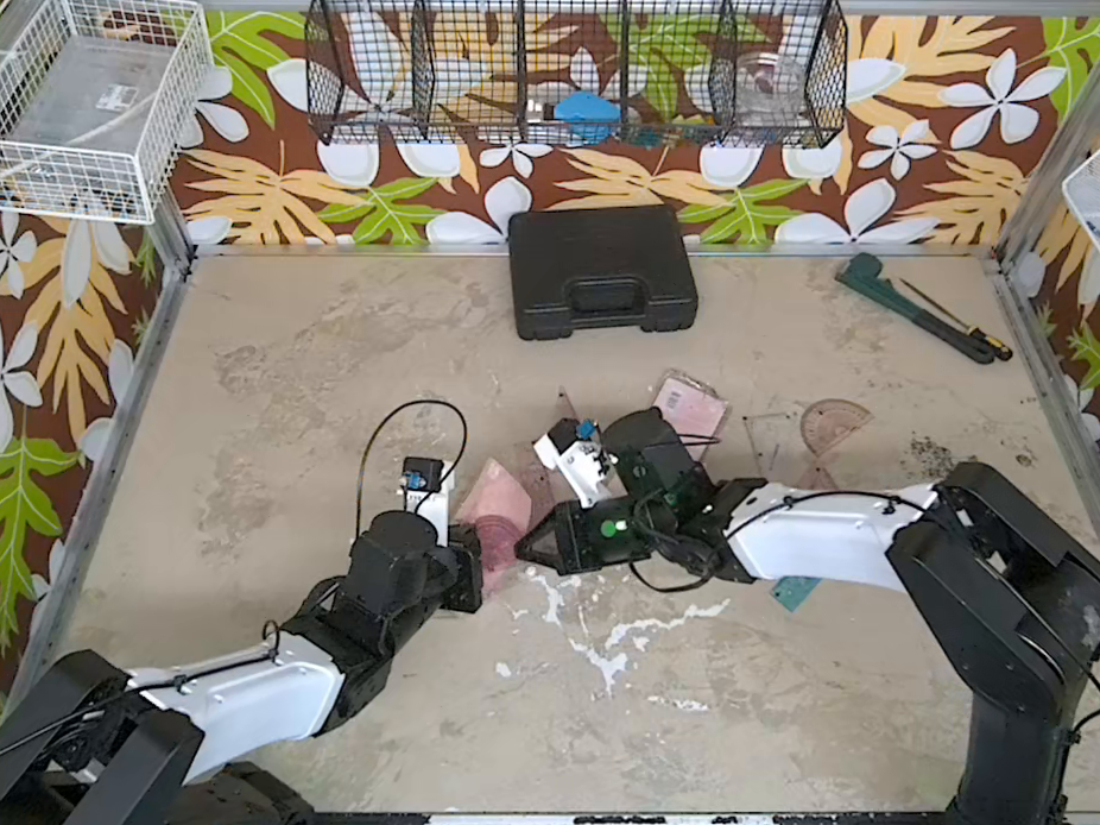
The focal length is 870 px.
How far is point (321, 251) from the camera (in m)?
1.272
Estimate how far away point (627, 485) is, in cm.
76.7
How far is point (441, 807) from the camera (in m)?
0.795
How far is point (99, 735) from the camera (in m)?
0.483
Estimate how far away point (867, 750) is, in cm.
82.7
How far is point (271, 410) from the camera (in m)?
1.064
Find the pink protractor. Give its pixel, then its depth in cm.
(825, 422), 105.3 cm
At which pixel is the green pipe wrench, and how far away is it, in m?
(861, 271), 1.195 m
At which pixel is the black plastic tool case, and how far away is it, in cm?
(570, 266), 117.1 cm
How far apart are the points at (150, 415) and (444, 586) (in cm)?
49.5
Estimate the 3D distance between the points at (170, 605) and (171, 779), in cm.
50.6
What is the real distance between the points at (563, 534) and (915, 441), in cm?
48.8
